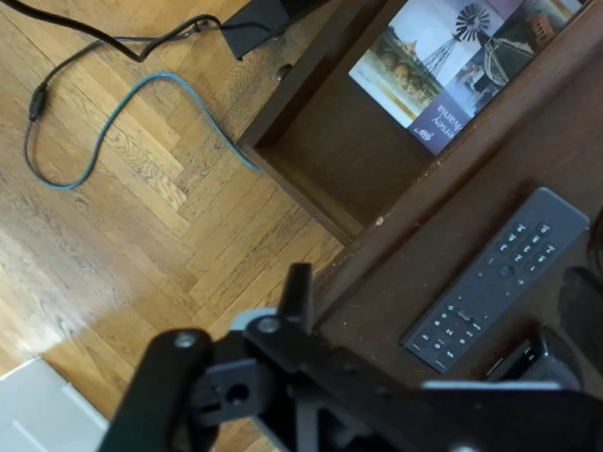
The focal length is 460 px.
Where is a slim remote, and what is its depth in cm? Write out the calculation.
Pixel: (546, 223)
Edge pixels: (424, 360), (566, 203)
Size in pixels = sqrt((566 - 424)^2 + (360 - 203)^2) = 212 px
True size ≈ 16.8 cm
Distance from the camera = focal length * true size / size in pixels = 460 * 16.8 / 212 = 36.5 cm
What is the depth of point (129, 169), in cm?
115.1
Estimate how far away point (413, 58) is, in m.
0.536
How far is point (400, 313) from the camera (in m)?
0.403
